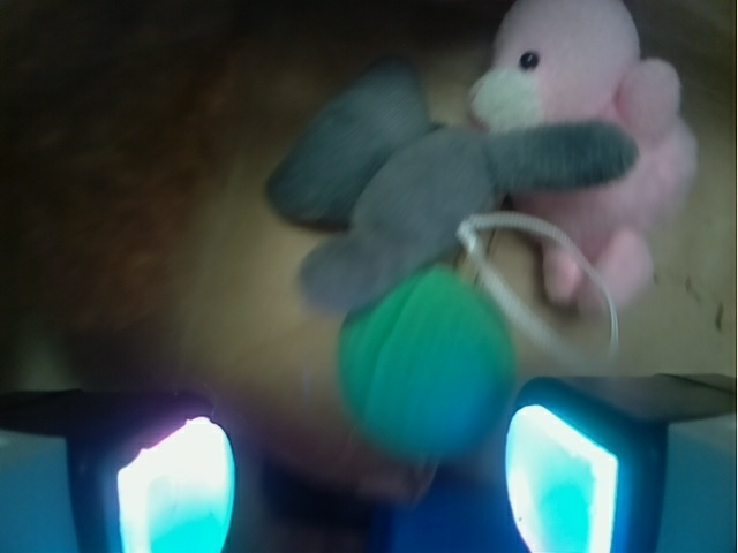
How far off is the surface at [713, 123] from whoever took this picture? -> 9.4 cm
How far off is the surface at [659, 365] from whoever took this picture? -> 10.1 cm
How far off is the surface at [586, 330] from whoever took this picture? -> 10.1 cm
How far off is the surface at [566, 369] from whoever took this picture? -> 10.2 cm
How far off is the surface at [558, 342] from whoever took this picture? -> 10.2 cm
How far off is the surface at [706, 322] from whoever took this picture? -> 9.8 cm
